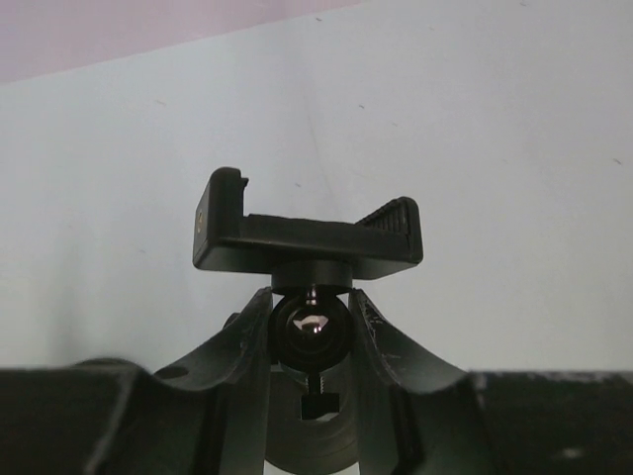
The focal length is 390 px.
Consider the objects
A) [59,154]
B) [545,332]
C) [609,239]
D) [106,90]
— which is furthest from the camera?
[106,90]

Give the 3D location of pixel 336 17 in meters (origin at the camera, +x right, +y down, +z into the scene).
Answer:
(0.018, -0.240, 0.413)

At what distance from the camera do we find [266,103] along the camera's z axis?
1.244ft

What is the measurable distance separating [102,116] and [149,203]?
0.399 feet

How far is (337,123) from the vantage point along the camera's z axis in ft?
1.194

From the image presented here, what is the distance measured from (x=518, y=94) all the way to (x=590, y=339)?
22.4cm

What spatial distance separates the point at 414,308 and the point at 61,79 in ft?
1.426

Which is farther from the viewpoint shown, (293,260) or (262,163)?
(262,163)

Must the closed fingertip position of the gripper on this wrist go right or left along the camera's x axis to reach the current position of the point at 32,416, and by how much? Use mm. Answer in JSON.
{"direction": "left", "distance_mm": 22}

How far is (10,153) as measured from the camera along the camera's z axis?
38.3cm

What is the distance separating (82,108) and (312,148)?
24.7 centimetres

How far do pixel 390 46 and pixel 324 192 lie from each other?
7.04 inches

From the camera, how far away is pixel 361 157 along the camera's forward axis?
0.348 metres

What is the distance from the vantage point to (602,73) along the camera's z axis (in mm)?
360

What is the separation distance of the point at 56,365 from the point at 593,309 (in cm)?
41.6

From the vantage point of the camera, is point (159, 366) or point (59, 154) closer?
point (159, 366)

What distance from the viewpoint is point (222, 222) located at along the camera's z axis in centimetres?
10.3

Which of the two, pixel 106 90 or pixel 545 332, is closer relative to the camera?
pixel 545 332

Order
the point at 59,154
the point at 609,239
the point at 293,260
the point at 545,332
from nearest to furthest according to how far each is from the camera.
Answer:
1. the point at 293,260
2. the point at 545,332
3. the point at 609,239
4. the point at 59,154

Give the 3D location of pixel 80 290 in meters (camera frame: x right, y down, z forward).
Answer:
(-0.202, 0.042, 0.324)

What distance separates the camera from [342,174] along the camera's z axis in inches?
13.55

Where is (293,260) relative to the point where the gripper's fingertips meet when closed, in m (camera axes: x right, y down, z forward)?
(-0.006, -0.012, -0.030)

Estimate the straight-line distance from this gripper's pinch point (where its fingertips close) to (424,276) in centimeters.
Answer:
17.7

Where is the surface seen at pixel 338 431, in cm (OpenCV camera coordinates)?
(1.3, 13.1, 26.3)

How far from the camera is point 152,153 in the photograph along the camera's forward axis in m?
0.368

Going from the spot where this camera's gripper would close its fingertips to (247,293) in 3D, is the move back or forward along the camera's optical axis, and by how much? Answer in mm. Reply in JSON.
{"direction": "forward", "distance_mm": 162}

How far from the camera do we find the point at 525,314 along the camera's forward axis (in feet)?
0.946
